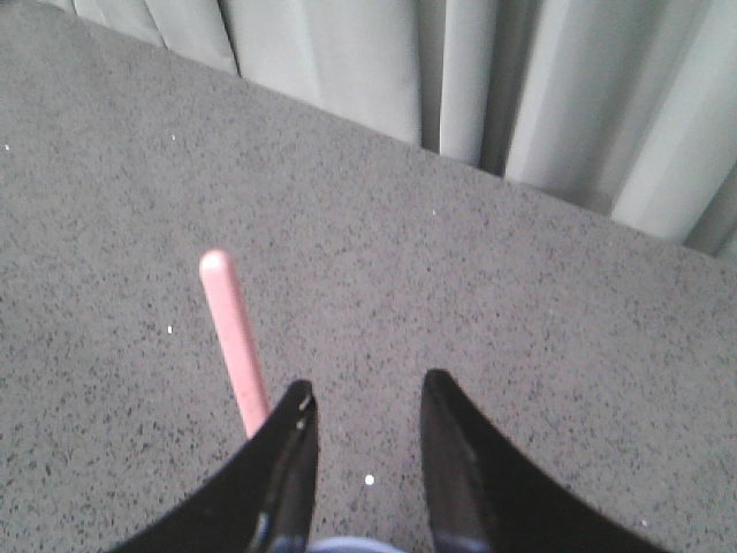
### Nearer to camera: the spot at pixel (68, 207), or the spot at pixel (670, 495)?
The spot at pixel (670, 495), I think.

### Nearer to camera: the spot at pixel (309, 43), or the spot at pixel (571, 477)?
The spot at pixel (571, 477), I think.

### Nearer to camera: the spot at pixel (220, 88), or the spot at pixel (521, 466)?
The spot at pixel (521, 466), I think.

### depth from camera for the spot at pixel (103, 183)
About 44.7 centimeters.

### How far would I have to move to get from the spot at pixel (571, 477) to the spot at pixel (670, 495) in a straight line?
roughly 4.9 centimeters

